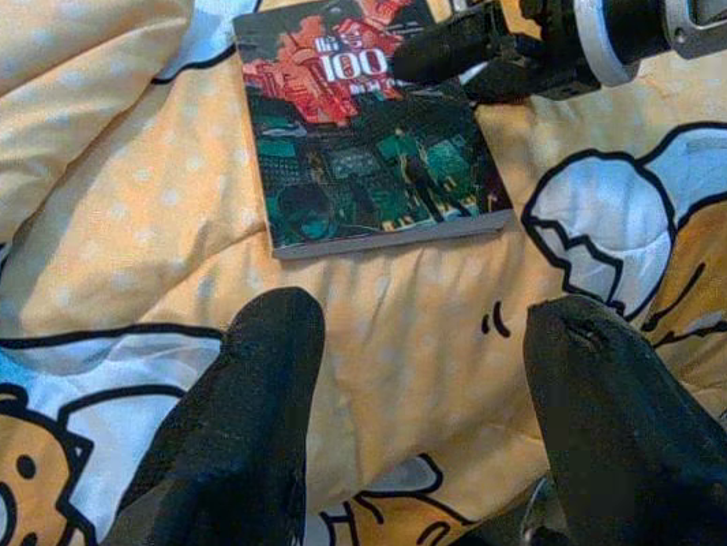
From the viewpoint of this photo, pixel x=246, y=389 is 7.0cm away.
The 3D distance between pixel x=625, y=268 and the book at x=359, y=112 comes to 20.1cm.
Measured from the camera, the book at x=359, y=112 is 34.1cm away.
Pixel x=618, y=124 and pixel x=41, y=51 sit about 33.3cm from each other.
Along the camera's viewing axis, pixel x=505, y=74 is 30.6cm out.
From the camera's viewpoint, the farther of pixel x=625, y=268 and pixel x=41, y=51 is pixel x=625, y=268.
